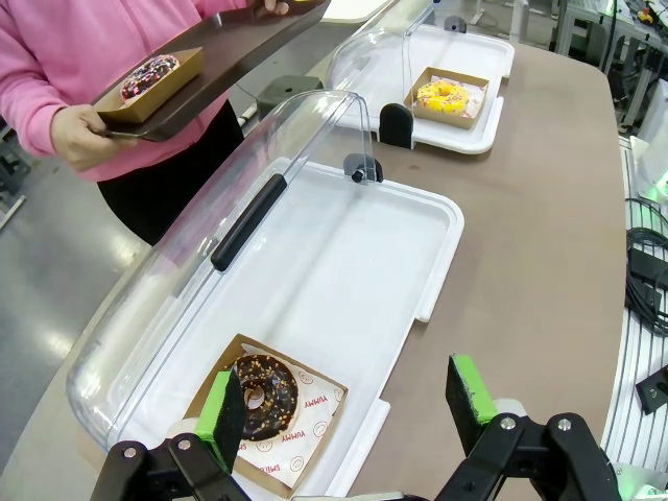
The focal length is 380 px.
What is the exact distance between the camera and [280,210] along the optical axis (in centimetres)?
54.3

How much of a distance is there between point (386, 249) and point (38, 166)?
3282 millimetres

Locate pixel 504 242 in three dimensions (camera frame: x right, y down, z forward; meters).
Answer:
(0.230, -0.018, 0.472)

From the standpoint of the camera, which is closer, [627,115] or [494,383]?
[494,383]

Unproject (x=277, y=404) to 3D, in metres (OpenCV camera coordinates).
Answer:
(-0.056, 0.150, 0.359)

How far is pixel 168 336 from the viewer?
0.258 meters

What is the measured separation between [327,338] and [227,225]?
0.197m

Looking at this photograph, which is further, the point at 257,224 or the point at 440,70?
the point at 440,70

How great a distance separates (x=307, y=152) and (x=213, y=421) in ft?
0.934

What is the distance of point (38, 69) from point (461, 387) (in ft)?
2.058

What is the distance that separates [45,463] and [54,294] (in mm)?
914

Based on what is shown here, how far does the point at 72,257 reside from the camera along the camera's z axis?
178.2 centimetres

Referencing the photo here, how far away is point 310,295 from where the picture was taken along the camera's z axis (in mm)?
460

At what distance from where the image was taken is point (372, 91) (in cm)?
56.3

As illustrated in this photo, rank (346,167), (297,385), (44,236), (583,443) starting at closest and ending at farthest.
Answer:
1. (583,443)
2. (297,385)
3. (346,167)
4. (44,236)

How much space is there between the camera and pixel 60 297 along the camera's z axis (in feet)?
5.381

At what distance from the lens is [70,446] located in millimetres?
1186

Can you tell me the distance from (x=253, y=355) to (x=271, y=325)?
59 millimetres

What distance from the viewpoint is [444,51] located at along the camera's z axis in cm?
75.4

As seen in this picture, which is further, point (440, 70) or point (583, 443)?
point (440, 70)

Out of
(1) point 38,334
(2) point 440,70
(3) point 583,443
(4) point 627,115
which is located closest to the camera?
(3) point 583,443

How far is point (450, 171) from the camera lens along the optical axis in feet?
1.812

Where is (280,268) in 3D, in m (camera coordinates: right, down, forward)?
(-0.069, 0.017, 0.487)
